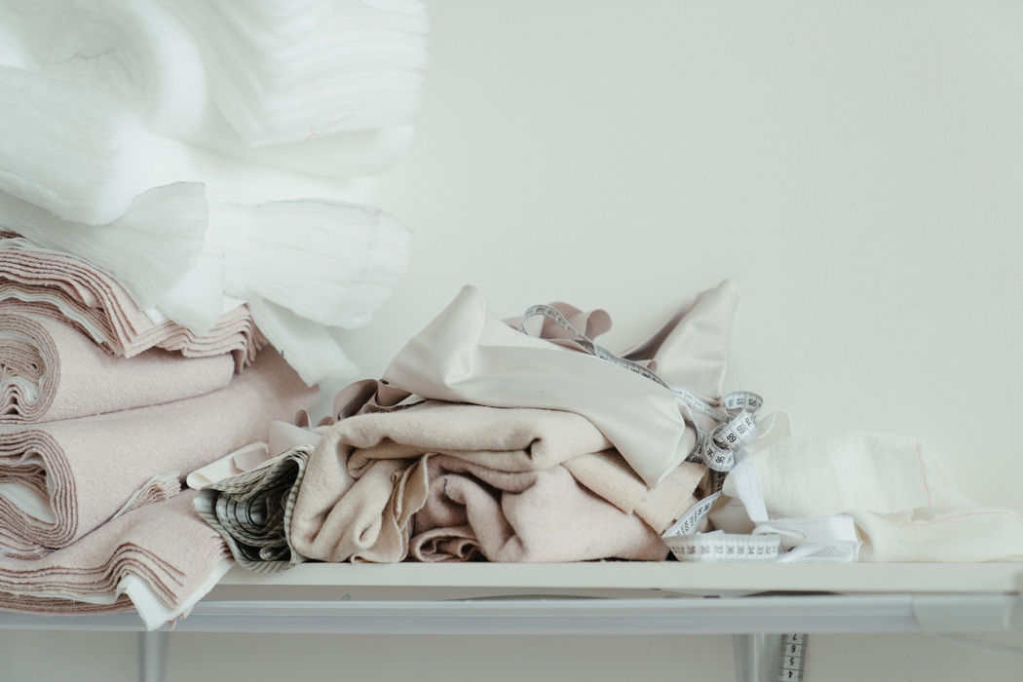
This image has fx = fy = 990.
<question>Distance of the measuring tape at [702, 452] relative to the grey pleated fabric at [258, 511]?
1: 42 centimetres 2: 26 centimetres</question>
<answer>1</answer>
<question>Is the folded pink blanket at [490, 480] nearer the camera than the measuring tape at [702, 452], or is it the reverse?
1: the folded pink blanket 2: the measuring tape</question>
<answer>1</answer>
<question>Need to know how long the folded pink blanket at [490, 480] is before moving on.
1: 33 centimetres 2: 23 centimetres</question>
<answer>1</answer>
